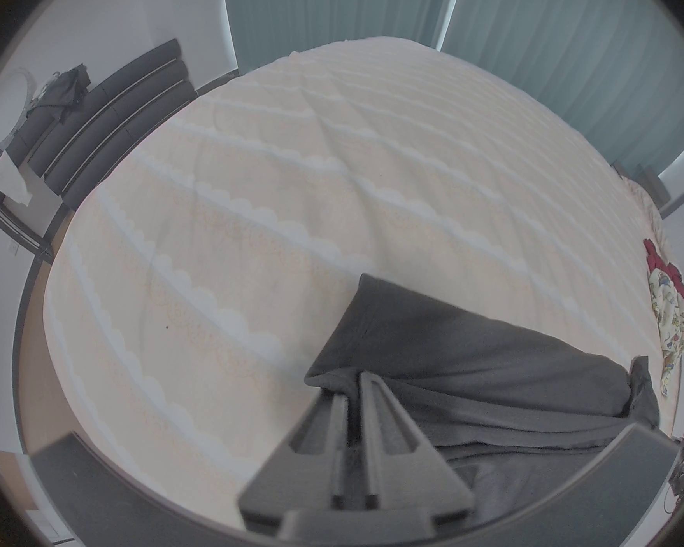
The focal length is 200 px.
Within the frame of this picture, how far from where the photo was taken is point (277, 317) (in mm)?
124

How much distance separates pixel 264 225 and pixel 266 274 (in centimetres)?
4.1

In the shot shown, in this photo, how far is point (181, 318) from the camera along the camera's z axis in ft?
0.391

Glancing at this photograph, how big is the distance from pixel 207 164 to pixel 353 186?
6.35 inches

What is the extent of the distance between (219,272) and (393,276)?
124mm

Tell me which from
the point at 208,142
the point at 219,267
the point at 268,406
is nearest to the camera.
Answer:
the point at 268,406

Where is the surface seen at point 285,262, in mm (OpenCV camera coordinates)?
(-39, -8, 139)

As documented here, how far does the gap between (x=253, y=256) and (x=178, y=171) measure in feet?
0.526

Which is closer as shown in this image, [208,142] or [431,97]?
[208,142]

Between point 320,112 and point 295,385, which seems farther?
point 320,112

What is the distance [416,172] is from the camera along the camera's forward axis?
179 millimetres

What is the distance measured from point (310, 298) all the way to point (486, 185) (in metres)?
0.221

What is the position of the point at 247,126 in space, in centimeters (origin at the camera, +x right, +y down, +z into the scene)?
(-12.0, -18.3, 20.6)

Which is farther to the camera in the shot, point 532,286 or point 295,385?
point 532,286

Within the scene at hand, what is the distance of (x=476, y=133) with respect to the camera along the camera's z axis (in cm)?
22.8

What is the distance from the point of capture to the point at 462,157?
19.7 cm

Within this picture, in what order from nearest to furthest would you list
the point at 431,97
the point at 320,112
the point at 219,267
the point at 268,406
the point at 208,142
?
1. the point at 268,406
2. the point at 219,267
3. the point at 208,142
4. the point at 320,112
5. the point at 431,97

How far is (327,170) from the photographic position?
17.2cm

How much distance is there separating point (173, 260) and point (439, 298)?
0.675ft

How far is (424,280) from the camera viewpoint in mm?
138

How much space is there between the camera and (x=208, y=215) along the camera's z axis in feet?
0.501

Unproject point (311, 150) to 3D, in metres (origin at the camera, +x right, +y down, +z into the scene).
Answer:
(-0.032, -0.124, 0.185)

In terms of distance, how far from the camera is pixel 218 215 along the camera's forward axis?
15.3cm
